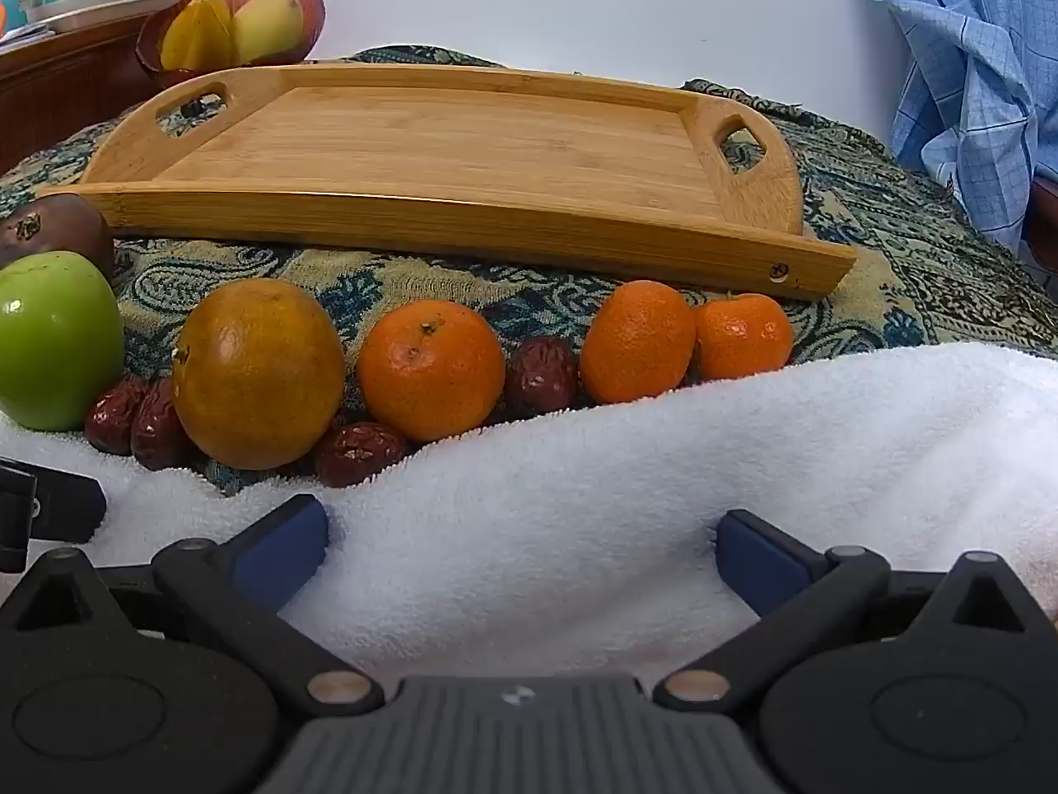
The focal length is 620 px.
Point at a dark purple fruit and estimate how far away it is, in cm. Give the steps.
Position in the image: (351, 453)
Endpoints: (314, 467), (403, 436)
Size in the image = sqrt((403 - 314)^2 + (467 - 436)^2) = 94 px
Physical size ≈ 2.5 cm
Depth = focal length * physical size / size in the image = 620 * 2.5 / 94 = 16.5 cm
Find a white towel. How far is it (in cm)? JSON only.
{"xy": [543, 545], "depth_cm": 13.5}
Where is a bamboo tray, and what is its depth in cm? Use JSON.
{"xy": [470, 162], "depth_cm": 30.4}
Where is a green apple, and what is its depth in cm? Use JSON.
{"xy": [44, 330], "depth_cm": 14.5}
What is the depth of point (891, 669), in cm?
5.2
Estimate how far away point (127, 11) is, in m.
0.530
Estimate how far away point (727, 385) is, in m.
0.168
